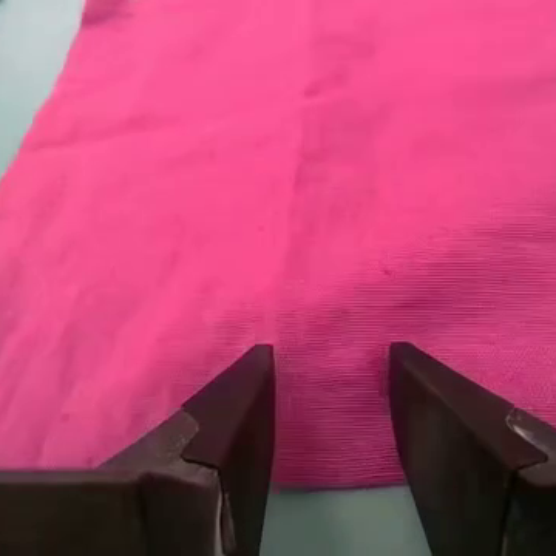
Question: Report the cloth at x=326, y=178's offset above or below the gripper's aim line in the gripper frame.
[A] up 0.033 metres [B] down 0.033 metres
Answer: A

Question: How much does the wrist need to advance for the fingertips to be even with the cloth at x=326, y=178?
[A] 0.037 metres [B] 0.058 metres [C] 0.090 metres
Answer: B

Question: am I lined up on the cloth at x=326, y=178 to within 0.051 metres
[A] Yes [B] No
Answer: A

